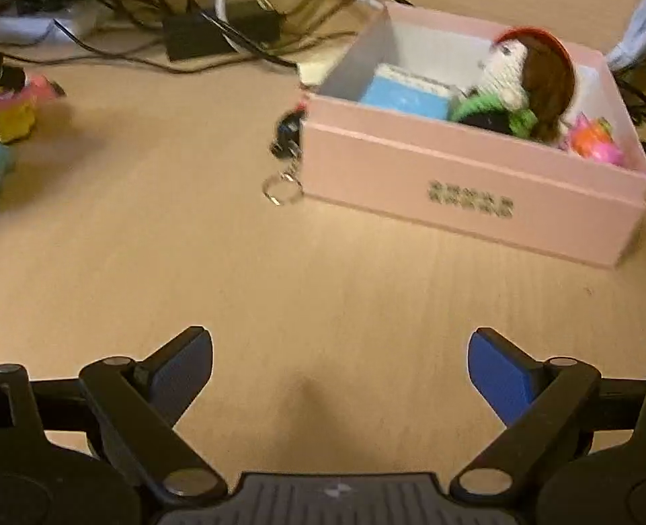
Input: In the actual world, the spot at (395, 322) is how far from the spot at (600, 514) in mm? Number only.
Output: 191
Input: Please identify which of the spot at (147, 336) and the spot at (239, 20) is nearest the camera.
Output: spot at (147, 336)
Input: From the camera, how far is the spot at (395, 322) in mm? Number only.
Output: 240
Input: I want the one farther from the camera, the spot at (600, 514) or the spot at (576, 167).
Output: spot at (576, 167)
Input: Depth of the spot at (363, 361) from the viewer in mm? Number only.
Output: 225
